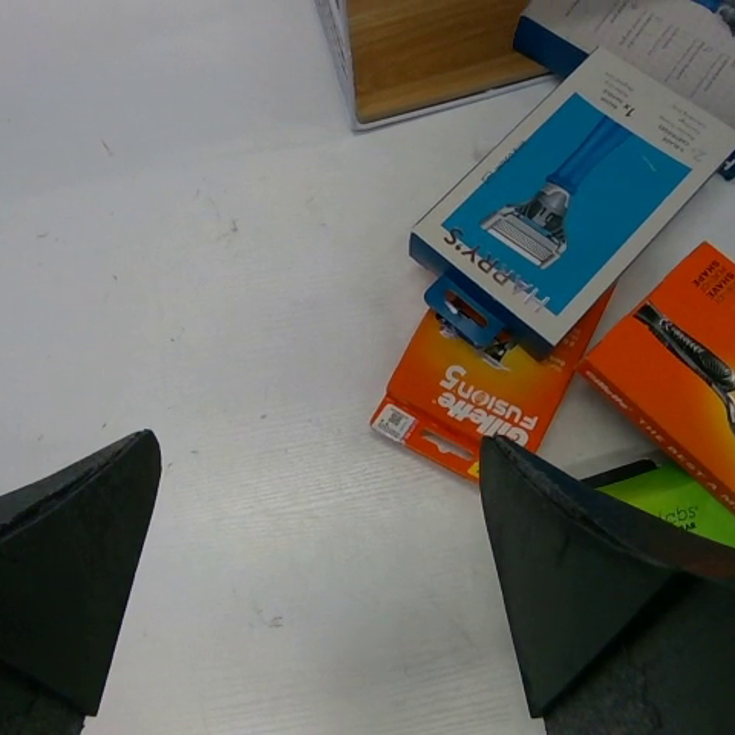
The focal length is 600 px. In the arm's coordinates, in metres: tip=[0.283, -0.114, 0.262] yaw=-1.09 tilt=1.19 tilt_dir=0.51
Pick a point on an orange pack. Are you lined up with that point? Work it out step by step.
Orange pack: at (714, 366)
Going straight down, the gripper lands at: (367, 517)
Gap right in the image ~ 0.186 m
Gap up in the image ~ 0.071 m
Image right, in the arm's axes = (cos(yaw), sin(yaw)) = (cos(-1.09), sin(-1.09)) = (0.462, -0.887)
Image up, in the arm's axes = (-sin(yaw), cos(yaw)) = (0.887, 0.462)
Move = gap right * image right + gap up * image up = 0.186 * (0.462, -0.887) + 0.071 * (0.887, 0.462) = (0.149, -0.132) m
Target = tip + move = (0.283, -0.114) + (0.149, -0.132) = (0.432, -0.246) m
Length of the move = sqrt(0.149**2 + (-0.132)**2) = 0.199 m
Lined up (within 0.02 m)? 0.199 >= 0.02, so no
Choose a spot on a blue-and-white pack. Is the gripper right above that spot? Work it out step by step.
Blue-and-white pack: at (539, 228)
Going straight down, the gripper lands at: (367, 517)
Gap right in the image ~ 0.108 m
Gap up in the image ~ 0.167 m
Image right, in the arm's axes = (cos(yaw), sin(yaw)) = (cos(-1.09), sin(-1.09)) = (0.462, -0.887)
Image up, in the arm's axes = (-sin(yaw), cos(yaw)) = (0.887, 0.462)
Move = gap right * image right + gap up * image up = 0.108 * (0.462, -0.887) + 0.167 * (0.887, 0.462) = (0.198, -0.019) m
Target = tip + move = (0.283, -0.114) + (0.198, -0.019) = (0.481, -0.133) m
Length of the move = sqrt(0.198**2 + (-0.019)**2) = 0.199 m
Lined up (within 0.02 m)? 0.199 >= 0.02, so no
